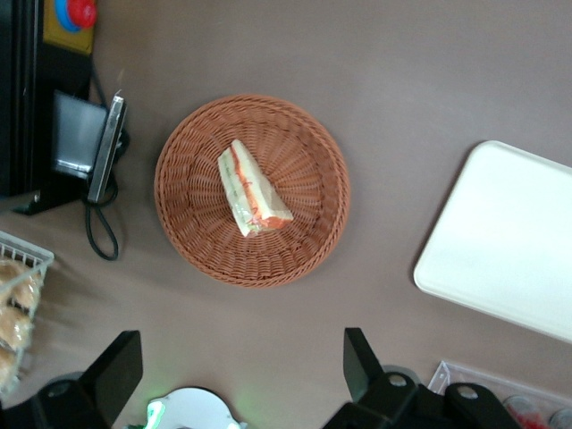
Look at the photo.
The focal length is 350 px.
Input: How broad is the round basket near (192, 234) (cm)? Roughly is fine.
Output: Looks like 29 cm.
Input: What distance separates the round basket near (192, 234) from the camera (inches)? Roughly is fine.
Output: The depth is 22 in.
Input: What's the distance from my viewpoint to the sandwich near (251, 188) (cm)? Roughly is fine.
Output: Approximately 47 cm.
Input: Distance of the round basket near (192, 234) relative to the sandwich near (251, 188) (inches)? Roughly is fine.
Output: Close to 6 in.
